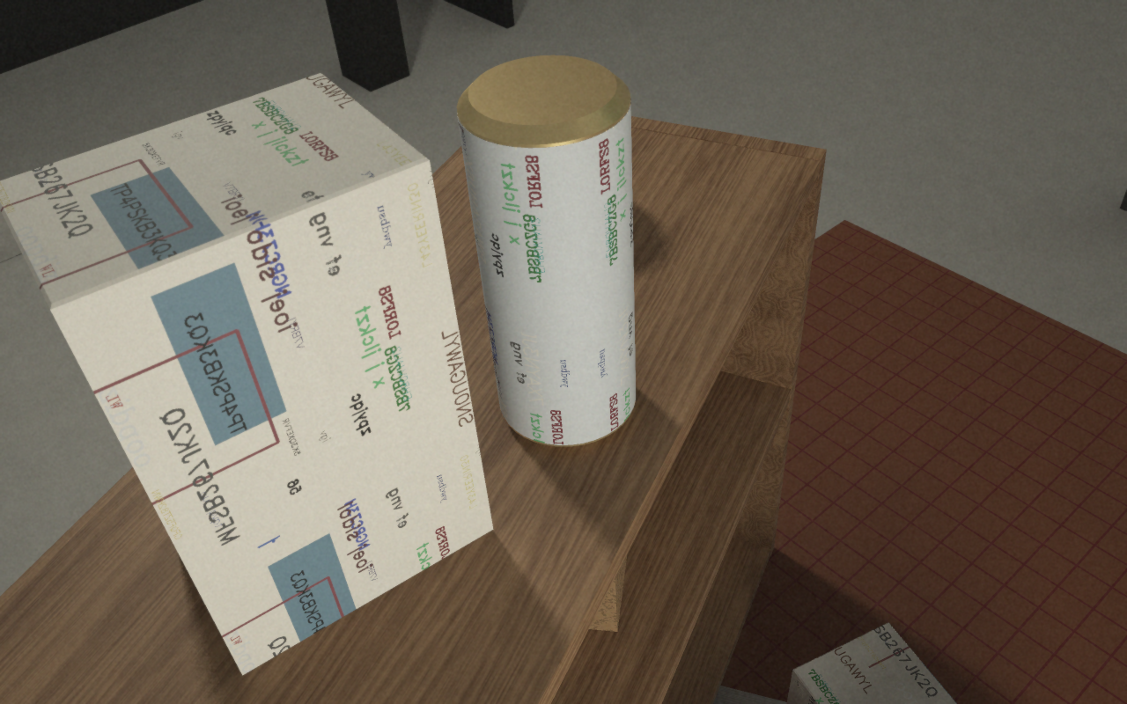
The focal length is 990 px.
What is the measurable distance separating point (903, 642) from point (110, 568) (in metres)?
0.444

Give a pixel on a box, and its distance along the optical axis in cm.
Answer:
(269, 349), 24.6 cm

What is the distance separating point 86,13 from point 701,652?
3.307 metres

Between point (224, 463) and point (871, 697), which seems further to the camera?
point (871, 697)

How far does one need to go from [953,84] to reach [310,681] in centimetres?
277.2

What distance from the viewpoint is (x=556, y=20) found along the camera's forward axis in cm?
315.9

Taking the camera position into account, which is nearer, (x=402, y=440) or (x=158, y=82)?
(x=402, y=440)

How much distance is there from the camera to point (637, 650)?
0.486 metres

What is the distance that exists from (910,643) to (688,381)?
387 mm

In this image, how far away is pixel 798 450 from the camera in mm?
810

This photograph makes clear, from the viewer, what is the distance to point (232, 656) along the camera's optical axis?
0.297 metres

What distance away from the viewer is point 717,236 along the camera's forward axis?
1.521ft

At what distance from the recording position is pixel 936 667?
65.9cm

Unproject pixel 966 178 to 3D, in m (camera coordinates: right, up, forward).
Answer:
(0.957, 0.413, 2.340)

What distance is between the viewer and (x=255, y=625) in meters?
0.296

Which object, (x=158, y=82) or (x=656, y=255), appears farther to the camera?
(x=158, y=82)

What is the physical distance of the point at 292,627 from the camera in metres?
0.307

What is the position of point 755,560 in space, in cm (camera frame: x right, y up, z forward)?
(14.0, -15.2, 71.8)
